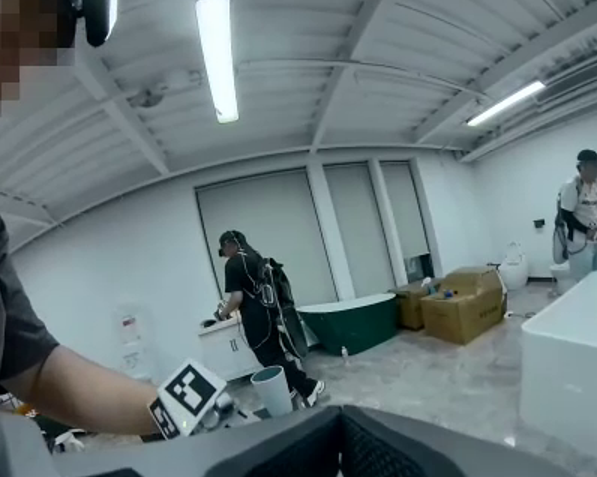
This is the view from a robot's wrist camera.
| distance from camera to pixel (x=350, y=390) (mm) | 1598 |
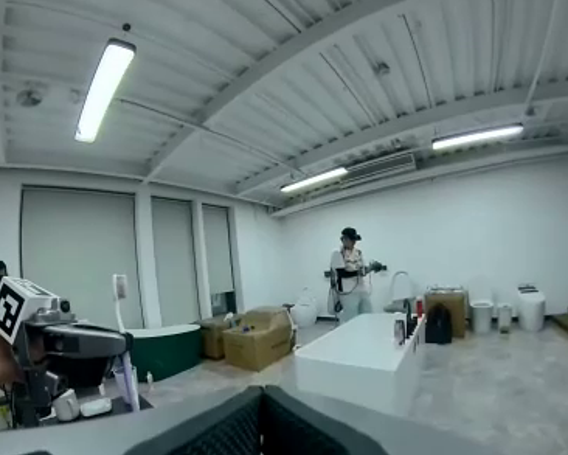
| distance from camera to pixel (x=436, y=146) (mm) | 2768 |
